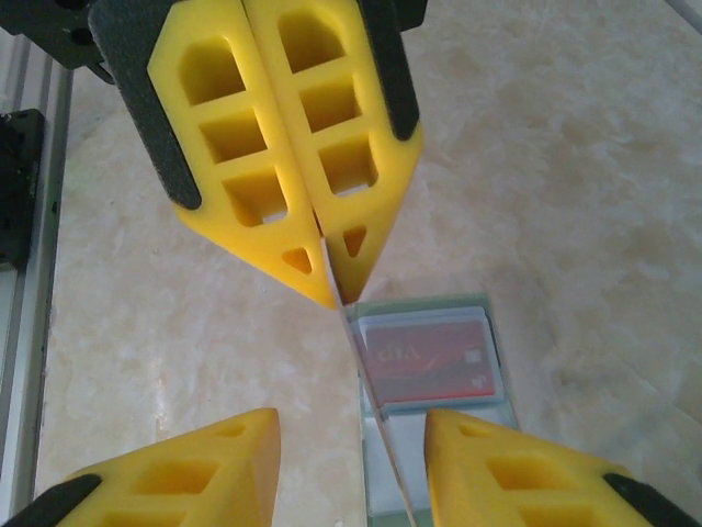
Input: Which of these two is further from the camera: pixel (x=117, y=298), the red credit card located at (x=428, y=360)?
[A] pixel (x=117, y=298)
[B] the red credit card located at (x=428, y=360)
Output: A
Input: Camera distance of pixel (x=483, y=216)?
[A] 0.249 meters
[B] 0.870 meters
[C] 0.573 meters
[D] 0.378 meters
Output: D
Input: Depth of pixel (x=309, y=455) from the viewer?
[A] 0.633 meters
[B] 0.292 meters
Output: B
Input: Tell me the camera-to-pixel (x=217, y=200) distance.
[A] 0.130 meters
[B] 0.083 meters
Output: B
